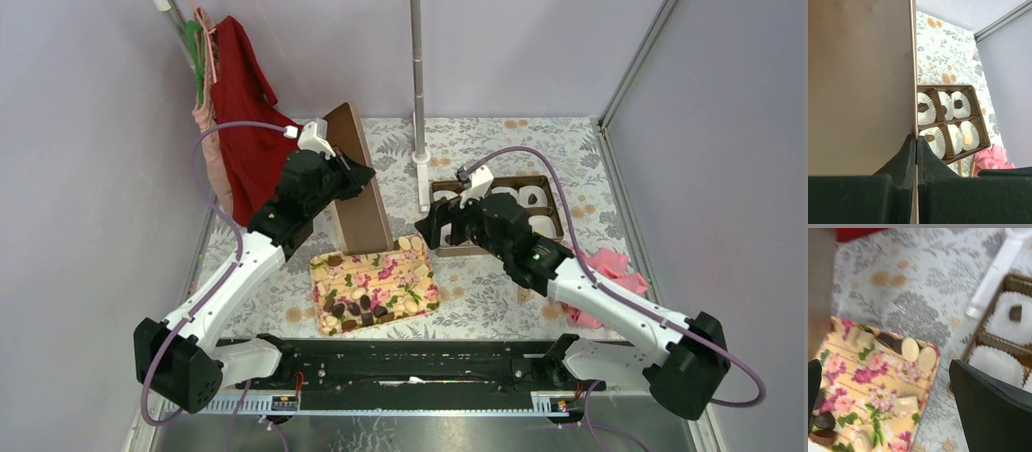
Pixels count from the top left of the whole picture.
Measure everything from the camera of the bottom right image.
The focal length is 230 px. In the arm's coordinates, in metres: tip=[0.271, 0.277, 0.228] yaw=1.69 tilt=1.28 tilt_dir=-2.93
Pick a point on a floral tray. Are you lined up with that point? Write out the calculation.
Floral tray: pixel (870, 383)
Spot straight below the gripper: (929, 402)
Offset right in the image ≈ -0.095 m
Offset up in the image ≈ 0.033 m
Image right, in the arm's axes = (cos(yaw), sin(yaw)) = (cos(1.69), sin(1.69)) = (-0.119, 0.993)
Image up, in the arm's axes = (-sin(yaw), cos(yaw)) = (-0.993, -0.119)
Move = offset right × image right + offset up × image up = -0.095 × (-0.119, 0.993) + 0.033 × (-0.993, -0.119) = (-0.021, -0.098) m
New position = tip + move = (0.271, 0.277) + (-0.021, -0.098) = (0.250, 0.179) m
Length of the move = √((-0.021)² + (-0.098)²) = 0.100 m
Lined up (within 0.02 m)? 0.100 ≥ 0.02, so no
